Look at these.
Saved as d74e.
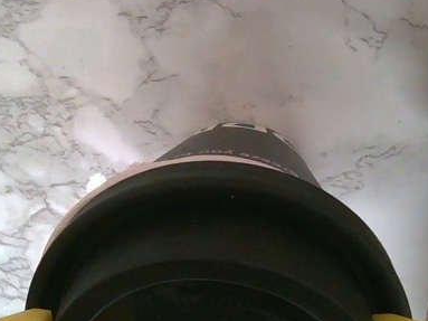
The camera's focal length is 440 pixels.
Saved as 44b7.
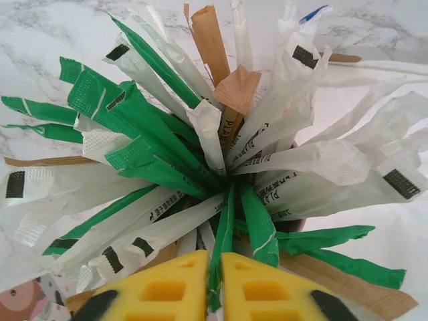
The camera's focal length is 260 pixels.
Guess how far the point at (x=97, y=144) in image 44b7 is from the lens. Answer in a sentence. The camera's distance to the point at (x=97, y=144) in image 44b7 comes out to 84 mm.
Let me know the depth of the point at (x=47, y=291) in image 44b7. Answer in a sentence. From the lens, the point at (x=47, y=291) in image 44b7 is about 254 mm away.
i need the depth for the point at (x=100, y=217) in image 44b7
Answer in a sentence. Measured from the camera, the point at (x=100, y=217) in image 44b7 is 118 mm away.
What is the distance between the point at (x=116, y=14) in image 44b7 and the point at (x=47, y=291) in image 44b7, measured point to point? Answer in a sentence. Going straight from the point at (x=116, y=14) in image 44b7 to the point at (x=47, y=291) in image 44b7 covers 334 mm.
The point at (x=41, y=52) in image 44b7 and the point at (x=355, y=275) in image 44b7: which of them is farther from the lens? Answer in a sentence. Of the two, the point at (x=41, y=52) in image 44b7 and the point at (x=355, y=275) in image 44b7, the farther is the point at (x=41, y=52) in image 44b7.
